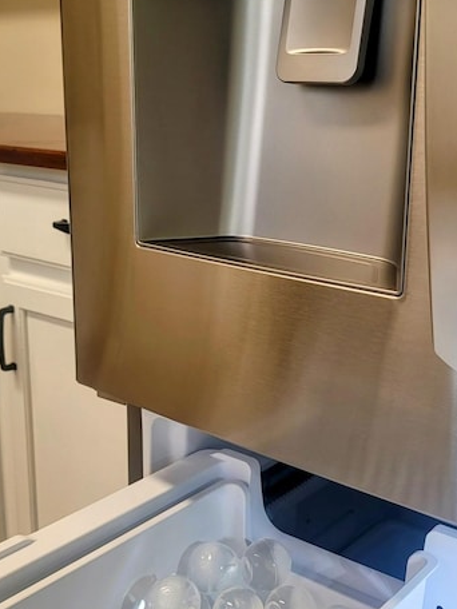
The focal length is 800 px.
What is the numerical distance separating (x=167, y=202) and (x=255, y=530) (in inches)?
13.1

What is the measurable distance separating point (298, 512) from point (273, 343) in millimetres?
328

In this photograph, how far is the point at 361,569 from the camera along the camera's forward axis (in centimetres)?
74

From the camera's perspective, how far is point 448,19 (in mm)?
445

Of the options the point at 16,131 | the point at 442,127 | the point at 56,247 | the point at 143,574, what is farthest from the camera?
the point at 16,131

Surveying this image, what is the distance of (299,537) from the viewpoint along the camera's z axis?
2.95 ft

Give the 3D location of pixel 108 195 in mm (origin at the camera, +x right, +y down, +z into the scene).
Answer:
(-105, -96, 712)

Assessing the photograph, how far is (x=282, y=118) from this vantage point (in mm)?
720

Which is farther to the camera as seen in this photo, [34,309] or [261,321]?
[34,309]

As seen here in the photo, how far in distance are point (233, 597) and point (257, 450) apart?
140mm

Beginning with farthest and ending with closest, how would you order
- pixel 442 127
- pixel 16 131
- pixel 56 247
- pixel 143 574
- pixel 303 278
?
pixel 16 131, pixel 56 247, pixel 143 574, pixel 303 278, pixel 442 127

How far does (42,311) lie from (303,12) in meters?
0.82

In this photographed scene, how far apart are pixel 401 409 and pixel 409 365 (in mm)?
33

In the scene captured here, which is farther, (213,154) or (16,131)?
(16,131)

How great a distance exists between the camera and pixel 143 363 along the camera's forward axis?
0.73 metres

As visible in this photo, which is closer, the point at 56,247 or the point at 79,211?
the point at 79,211

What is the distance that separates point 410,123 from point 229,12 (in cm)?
28

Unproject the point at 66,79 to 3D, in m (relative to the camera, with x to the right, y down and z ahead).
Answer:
(-0.15, -0.20, 0.73)

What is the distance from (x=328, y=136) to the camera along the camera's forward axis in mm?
688

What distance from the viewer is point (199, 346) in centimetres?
68

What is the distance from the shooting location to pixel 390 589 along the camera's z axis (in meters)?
0.71

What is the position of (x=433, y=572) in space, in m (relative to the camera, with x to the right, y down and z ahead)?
(0.17, 0.22, 0.66)

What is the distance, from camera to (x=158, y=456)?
2.79ft
